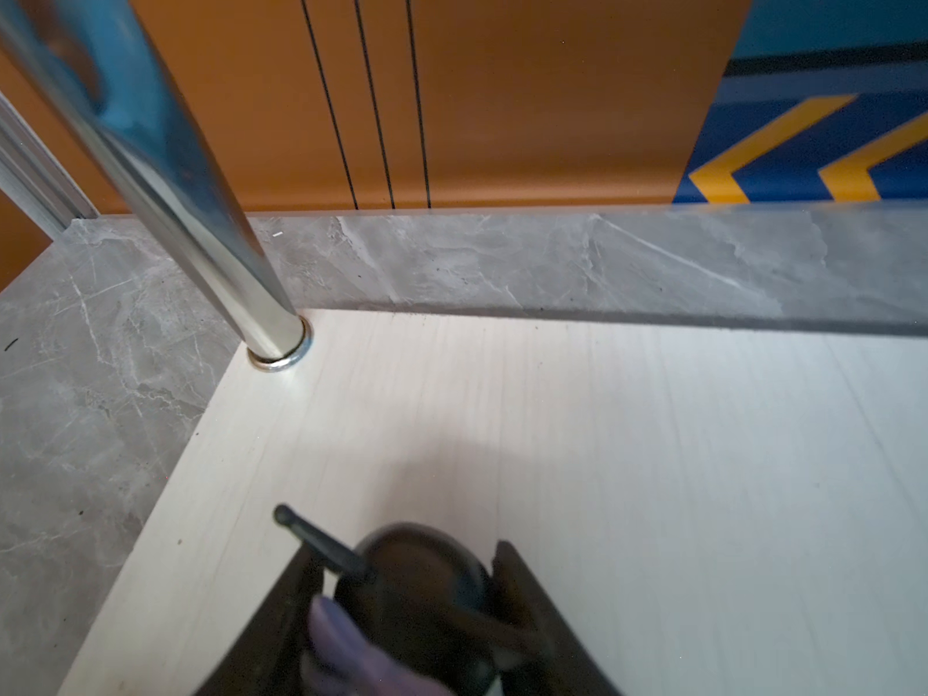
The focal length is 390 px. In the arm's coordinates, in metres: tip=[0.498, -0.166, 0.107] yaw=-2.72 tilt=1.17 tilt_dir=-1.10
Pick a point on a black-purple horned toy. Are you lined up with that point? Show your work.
Black-purple horned toy: at (418, 578)
Spot straight below the gripper: (408, 561)
Offset right in the picture ≈ 0.004 m
Offset up in the picture ≈ -0.007 m
Picture right, in the arm's axes = (cos(yaw), sin(yaw)) = (cos(-2.72), sin(-2.72)) = (-0.912, -0.409)
Picture up, in the arm's axes = (-sin(yaw), cos(yaw)) = (0.409, -0.912)
Move = offset right · picture right + offset up · picture up = 0.004 · (-0.912, -0.409) + (-0.007) · (0.409, -0.912) = (-0.007, 0.005) m
Goal = tip + move = (0.498, -0.166) + (-0.007, 0.005) = (0.491, -0.161) m
Length of the move = √((-0.007)² + 0.005²) = 0.009 m
Lined up (within 0.02 m)? 0.009 < 0.02, so yes
